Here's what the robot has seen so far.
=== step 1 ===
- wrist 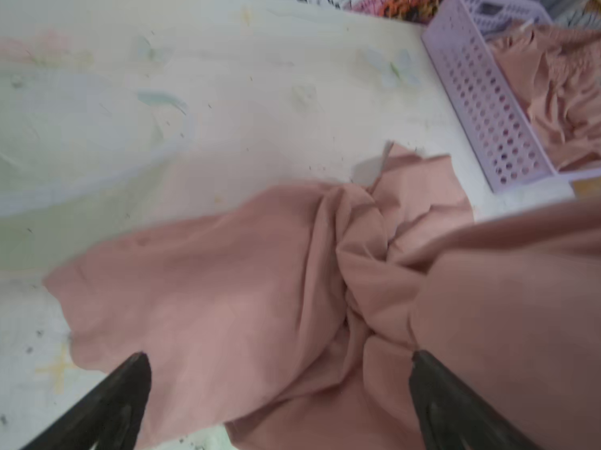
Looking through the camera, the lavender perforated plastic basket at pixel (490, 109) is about 42.6 cm away.
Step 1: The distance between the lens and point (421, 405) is 9.5 cm.
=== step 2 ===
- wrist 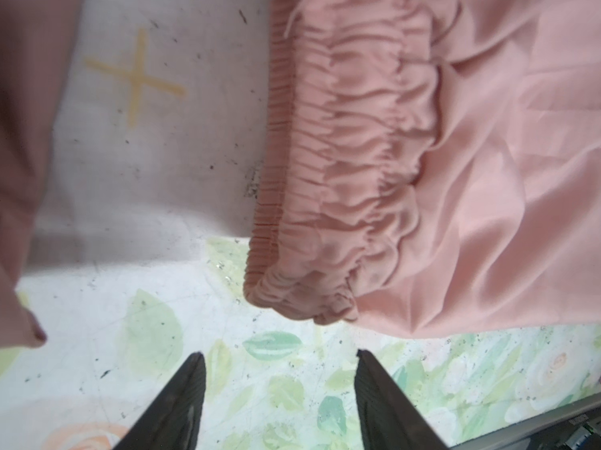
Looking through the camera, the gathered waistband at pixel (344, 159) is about 7.5 cm away.
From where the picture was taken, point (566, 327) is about 31.4 cm away.
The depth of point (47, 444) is 12.6 cm.
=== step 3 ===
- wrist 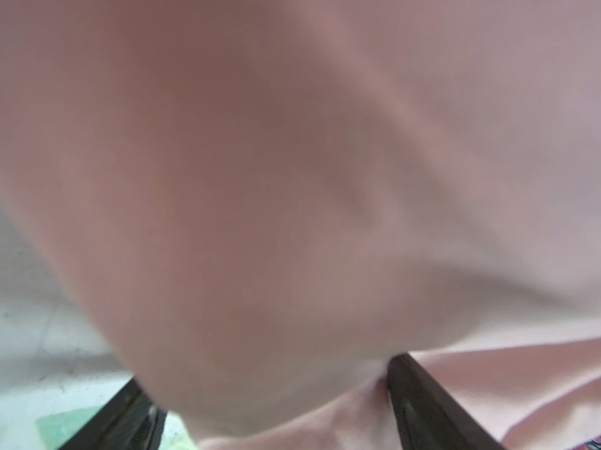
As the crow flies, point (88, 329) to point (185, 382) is 3.3 cm.
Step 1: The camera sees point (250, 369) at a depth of 22.8 cm.
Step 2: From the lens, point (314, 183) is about 7.6 cm away.
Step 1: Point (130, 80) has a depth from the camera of 28.0 cm.
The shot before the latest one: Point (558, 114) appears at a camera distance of 16.1 cm.
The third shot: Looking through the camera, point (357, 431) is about 10.6 cm away.
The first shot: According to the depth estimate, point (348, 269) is 26.0 cm from the camera.
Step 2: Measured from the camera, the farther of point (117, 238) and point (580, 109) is point (580, 109).
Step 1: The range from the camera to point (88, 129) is 25.0 cm.
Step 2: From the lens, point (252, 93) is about 11.3 cm away.
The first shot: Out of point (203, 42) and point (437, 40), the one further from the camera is point (437, 40).
